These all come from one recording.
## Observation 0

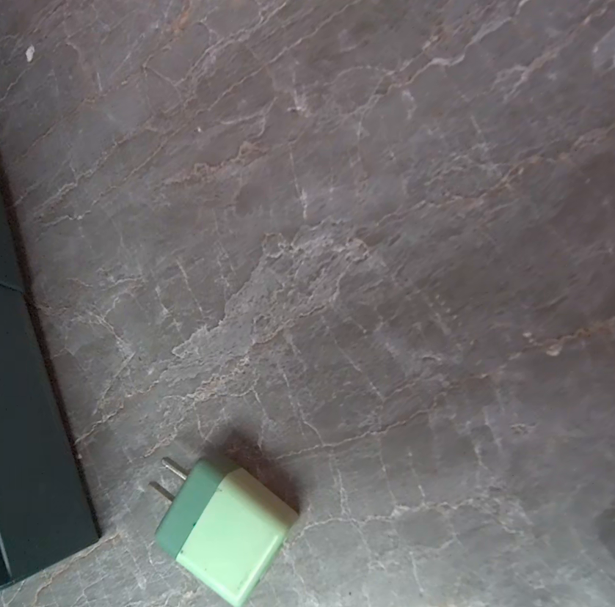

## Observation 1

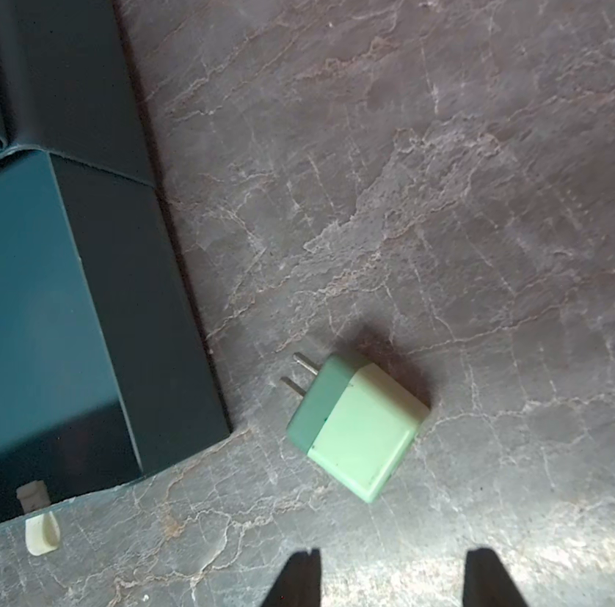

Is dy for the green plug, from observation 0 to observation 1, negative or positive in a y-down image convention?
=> Negative.
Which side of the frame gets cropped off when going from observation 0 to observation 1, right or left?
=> Right.
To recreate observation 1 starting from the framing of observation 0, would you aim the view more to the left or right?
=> Left.
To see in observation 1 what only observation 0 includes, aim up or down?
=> Up.
